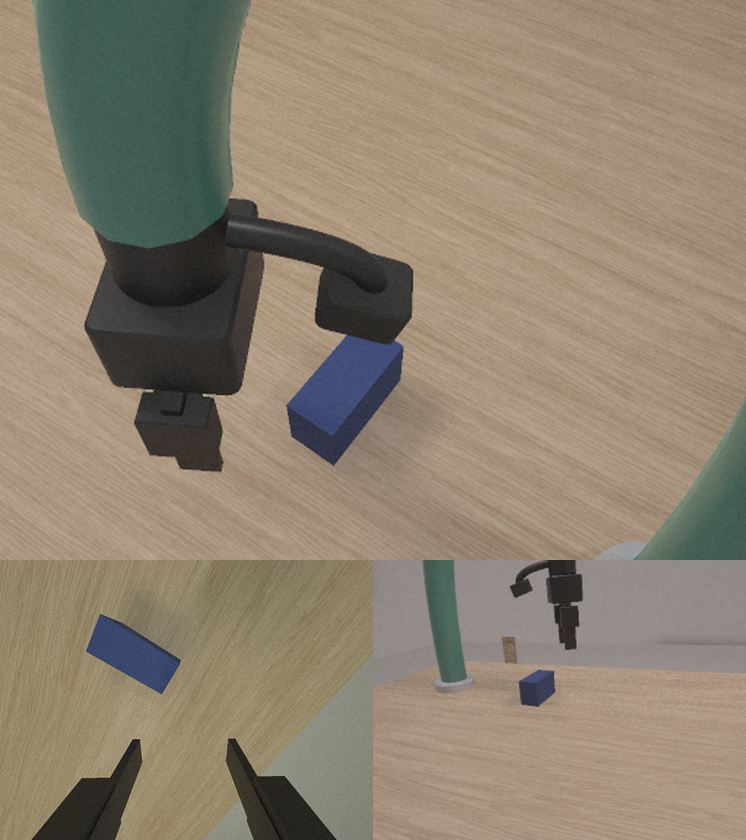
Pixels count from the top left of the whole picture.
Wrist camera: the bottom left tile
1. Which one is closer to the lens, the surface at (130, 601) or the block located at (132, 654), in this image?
The block located at (132, 654)
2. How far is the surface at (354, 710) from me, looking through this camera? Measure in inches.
~41 inches
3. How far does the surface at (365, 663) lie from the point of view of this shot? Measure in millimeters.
~928 millimeters
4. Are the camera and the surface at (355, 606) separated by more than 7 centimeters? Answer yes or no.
Yes
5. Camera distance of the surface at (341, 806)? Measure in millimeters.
~1344 millimeters
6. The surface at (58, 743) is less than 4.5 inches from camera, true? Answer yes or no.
No
